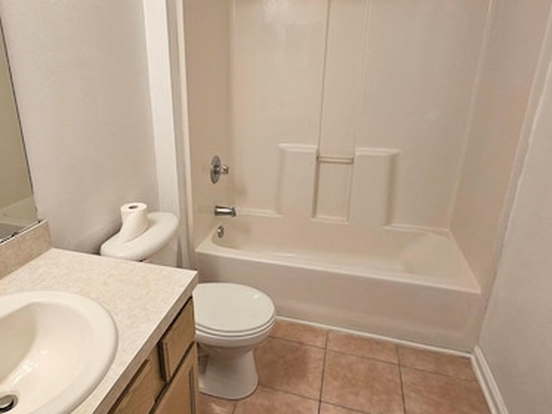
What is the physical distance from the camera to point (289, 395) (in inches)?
66.0

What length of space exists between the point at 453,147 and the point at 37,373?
7.72ft

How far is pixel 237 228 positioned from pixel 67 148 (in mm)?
1521

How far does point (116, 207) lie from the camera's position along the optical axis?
1429 mm

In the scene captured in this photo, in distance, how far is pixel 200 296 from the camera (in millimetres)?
1613

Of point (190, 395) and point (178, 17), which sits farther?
point (178, 17)

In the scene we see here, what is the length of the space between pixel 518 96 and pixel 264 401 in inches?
64.9

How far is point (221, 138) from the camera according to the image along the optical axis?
2.27 meters

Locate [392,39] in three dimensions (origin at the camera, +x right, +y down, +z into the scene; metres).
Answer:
(0.63, -0.96, 2.22)

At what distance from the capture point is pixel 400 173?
2.47m

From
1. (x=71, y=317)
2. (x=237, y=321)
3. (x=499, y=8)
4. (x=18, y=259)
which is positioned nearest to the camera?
(x=71, y=317)

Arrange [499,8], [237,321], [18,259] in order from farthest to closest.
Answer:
[499,8] → [237,321] → [18,259]

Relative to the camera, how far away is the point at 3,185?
91 centimetres

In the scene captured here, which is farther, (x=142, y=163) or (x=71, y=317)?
(x=142, y=163)

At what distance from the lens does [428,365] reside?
1943 mm

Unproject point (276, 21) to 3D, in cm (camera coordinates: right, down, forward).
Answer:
(-2, -114, 224)

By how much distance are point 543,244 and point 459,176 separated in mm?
1038

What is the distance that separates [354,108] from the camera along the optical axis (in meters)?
2.37

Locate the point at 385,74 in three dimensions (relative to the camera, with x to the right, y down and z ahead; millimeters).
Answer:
(602, -781, 2289)

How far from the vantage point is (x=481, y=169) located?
82.3 inches

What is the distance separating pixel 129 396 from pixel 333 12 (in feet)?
7.22

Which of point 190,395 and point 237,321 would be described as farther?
point 237,321

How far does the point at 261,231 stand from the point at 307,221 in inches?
12.6
